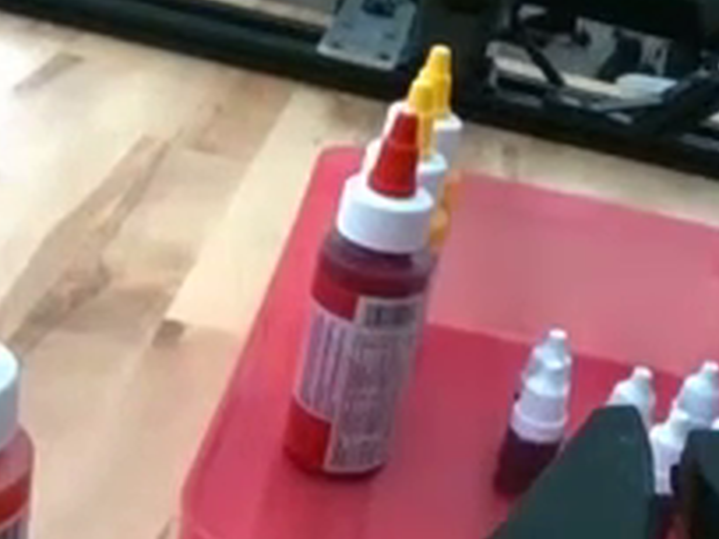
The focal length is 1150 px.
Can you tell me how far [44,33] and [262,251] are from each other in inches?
10.63

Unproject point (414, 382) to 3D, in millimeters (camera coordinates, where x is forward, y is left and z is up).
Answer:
(460, -23, -45)

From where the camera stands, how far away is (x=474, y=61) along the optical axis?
0.769m

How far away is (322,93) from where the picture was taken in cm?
73.6

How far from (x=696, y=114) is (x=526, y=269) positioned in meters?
0.342

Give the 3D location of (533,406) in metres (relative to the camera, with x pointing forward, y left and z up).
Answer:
(0.399, -0.062, -0.048)

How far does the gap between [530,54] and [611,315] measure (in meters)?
0.364

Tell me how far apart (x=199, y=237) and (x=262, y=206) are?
0.174ft

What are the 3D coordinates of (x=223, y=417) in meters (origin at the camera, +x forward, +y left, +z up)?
(0.329, 0.036, -0.041)

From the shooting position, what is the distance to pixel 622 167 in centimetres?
75.4

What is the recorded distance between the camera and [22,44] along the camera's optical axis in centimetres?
70.5

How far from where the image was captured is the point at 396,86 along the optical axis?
2.507 feet

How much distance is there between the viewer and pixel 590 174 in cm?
73.0

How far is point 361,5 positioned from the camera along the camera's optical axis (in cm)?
89.0

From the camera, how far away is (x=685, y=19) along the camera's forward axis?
1.030 metres

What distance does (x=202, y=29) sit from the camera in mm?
759
